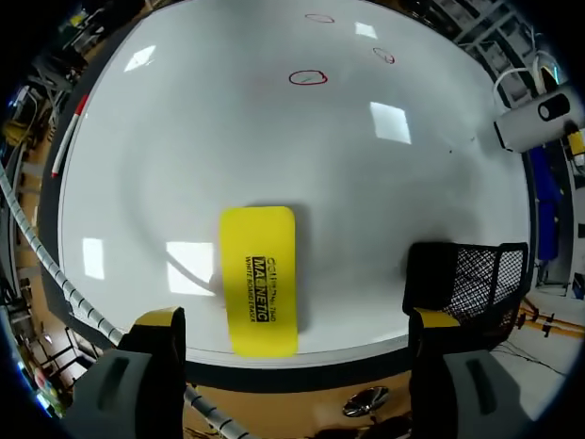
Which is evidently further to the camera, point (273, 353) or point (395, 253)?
point (395, 253)

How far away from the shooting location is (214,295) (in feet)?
0.475

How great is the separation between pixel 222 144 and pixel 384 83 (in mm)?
189

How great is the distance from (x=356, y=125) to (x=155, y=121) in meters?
0.197

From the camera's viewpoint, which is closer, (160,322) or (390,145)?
(160,322)

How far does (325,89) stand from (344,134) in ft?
0.173

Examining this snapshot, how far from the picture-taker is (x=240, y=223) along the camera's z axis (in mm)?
125

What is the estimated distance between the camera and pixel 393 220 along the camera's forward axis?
0.525ft

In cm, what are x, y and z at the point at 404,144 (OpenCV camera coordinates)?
(11.1, -7.6, 16.6)

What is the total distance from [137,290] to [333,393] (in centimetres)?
22.8

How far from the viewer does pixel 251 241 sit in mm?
125

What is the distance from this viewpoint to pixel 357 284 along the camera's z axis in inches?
6.09

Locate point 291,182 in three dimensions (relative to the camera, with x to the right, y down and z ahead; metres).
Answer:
(-0.001, -0.029, 0.155)

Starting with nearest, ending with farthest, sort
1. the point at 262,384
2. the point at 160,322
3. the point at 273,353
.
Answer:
the point at 160,322, the point at 273,353, the point at 262,384

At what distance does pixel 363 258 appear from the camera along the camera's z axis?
156 millimetres

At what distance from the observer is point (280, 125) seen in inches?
6.16

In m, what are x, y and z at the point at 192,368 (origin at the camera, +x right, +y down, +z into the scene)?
(-0.102, 0.149, 0.139)

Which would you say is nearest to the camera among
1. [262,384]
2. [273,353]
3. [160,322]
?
[160,322]

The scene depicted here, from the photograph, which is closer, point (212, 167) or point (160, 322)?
point (160, 322)

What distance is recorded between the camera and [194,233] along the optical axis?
0.146 meters

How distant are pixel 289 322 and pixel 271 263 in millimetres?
44

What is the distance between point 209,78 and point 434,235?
0.281 meters

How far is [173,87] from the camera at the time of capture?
0.150 m
